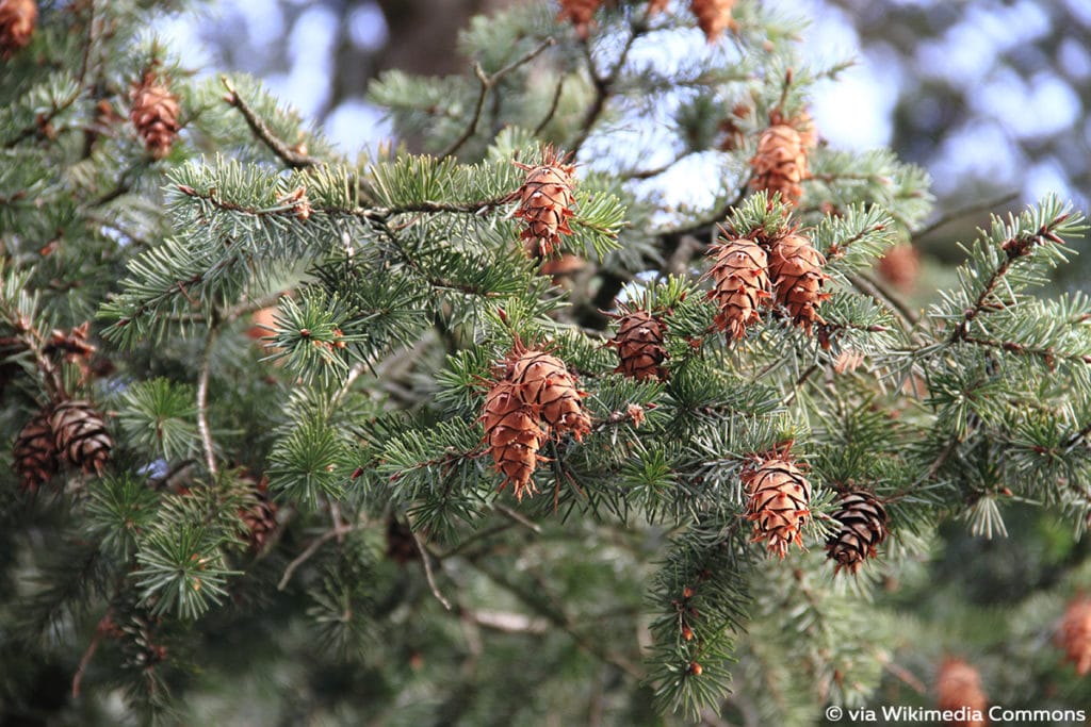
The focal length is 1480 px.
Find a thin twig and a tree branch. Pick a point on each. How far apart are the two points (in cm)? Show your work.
Thin twig: pixel (206, 398), depth: about 93.3 cm
Tree branch: pixel (489, 87), depth: about 97.1 cm
Difference in the image plane: about 27.0 cm
Depth difference = 97.1 - 93.3 = 3.8 cm
Straight-line distance = sqrt(difference in the image plane^2 + depth difference^2) = sqrt(27.0^2 + 3.8^2) = 27.3 cm
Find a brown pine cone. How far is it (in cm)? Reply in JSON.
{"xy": [511, 436], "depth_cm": 71.3}
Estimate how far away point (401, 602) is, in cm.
115.0
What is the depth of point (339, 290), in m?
0.80
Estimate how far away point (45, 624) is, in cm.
92.7
